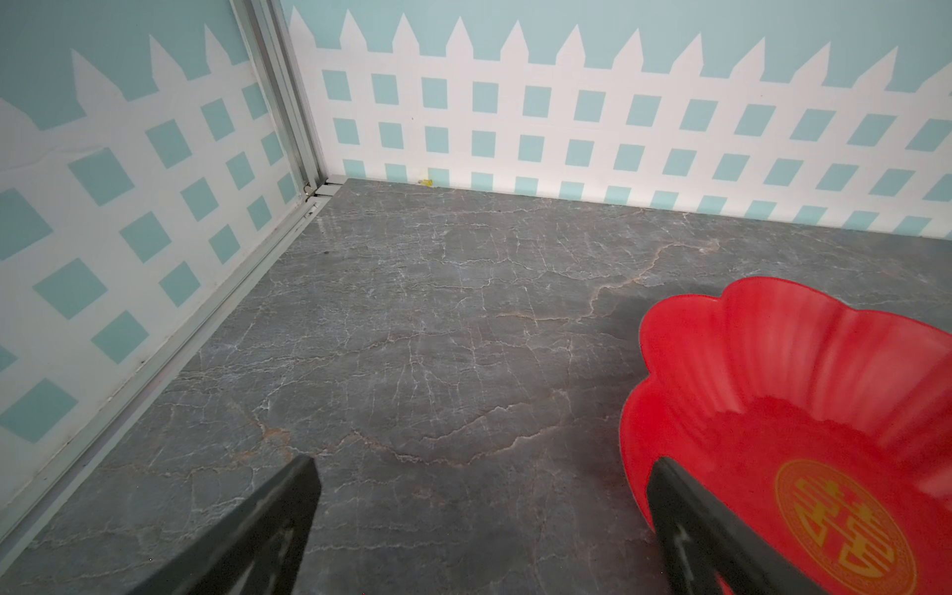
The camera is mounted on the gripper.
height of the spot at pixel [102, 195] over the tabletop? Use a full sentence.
Measured up from the tabletop, the spot at pixel [102, 195] is at 0.07m.
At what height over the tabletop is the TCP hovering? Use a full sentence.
The tool tip's height over the tabletop is 0.10m.
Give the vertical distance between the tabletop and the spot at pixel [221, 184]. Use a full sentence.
Measured up from the tabletop, the spot at pixel [221, 184] is at 0.03m.
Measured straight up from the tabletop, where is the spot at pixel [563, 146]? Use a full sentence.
The spot at pixel [563, 146] is 0.04m above the tabletop.
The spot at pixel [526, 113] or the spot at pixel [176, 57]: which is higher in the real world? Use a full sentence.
Of the spot at pixel [526, 113] and the spot at pixel [176, 57], the spot at pixel [176, 57] is higher.
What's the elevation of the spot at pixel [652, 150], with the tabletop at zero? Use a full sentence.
The spot at pixel [652, 150] is 0.05m above the tabletop.
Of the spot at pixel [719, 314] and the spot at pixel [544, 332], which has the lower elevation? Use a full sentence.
Of the spot at pixel [719, 314] and the spot at pixel [544, 332], the spot at pixel [544, 332] is lower.
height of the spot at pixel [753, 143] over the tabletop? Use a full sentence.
Relative to the tabletop, the height of the spot at pixel [753, 143] is 0.06m.
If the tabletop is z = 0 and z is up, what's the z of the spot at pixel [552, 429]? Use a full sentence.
Relative to the tabletop, the height of the spot at pixel [552, 429] is 0.00m.
